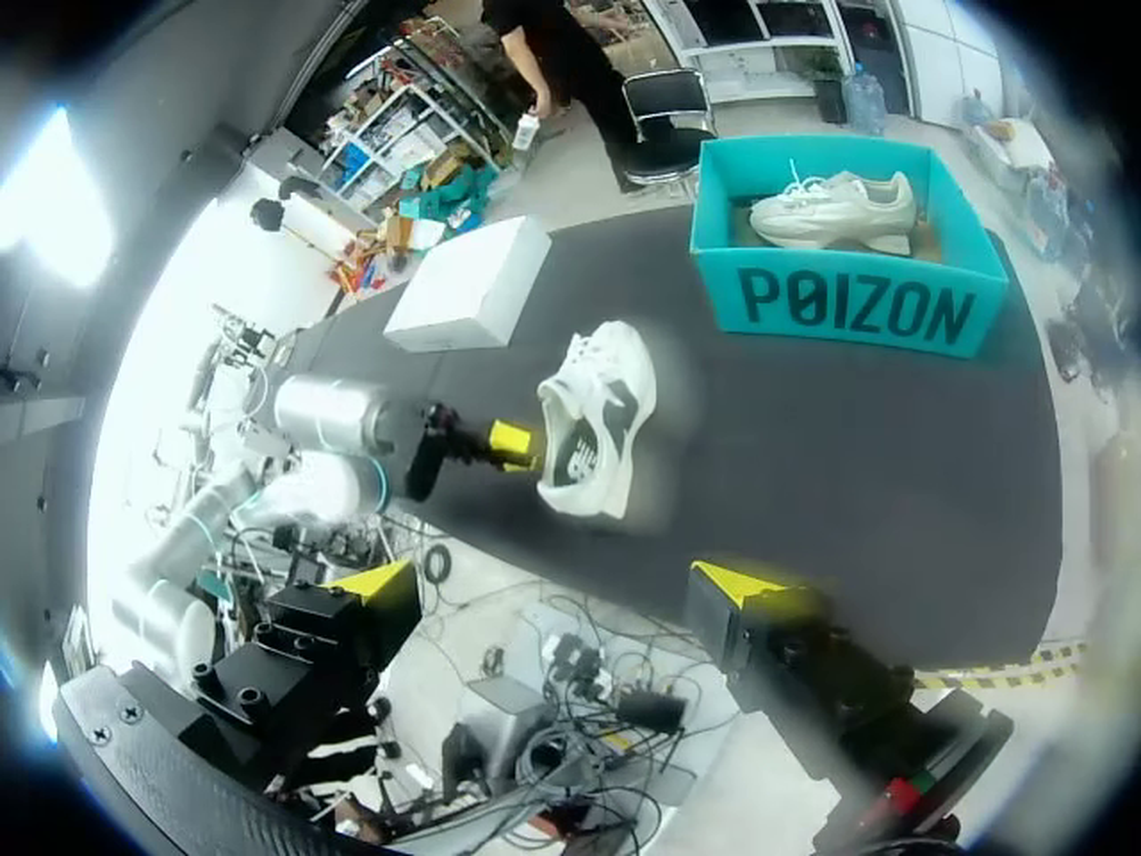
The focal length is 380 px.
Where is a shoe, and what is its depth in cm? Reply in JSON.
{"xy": [599, 396], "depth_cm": 46.6}
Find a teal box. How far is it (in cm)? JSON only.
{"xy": [849, 295], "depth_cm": 30.9}
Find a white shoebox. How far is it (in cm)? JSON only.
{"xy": [466, 295], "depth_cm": 69.8}
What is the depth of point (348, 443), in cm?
42.1
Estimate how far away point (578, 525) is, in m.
0.509
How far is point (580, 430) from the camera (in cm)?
49.4
